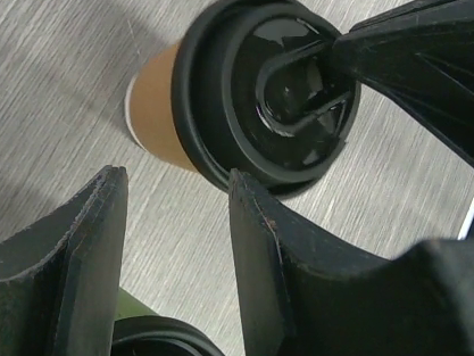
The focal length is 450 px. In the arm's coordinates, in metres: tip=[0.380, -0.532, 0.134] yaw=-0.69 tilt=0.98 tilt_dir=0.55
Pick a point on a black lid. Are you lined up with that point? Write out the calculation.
Black lid: pixel (262, 106)
Going straight down, the gripper lands at: (90, 157)
Offset right in the image ≈ 0.039 m
Offset up in the image ≈ 0.024 m
Image right, in the arm's axes = (cos(yaw), sin(yaw)) = (cos(-0.69), sin(-0.69)) = (0.771, -0.637)
Image up, in the arm's axes = (-sin(yaw), cos(yaw)) = (0.637, 0.771)
Move = offset right × image right + offset up × image up = 0.039 × (0.771, -0.637) + 0.024 × (0.637, 0.771) = (0.045, -0.006) m
New position = tip + move = (0.380, -0.532) + (0.045, -0.006) = (0.425, -0.538) m
Length of the move = √(0.045² + (-0.006)²) = 0.045 m
Lined up (within 0.02 m)? 0.045 ≥ 0.02, so no
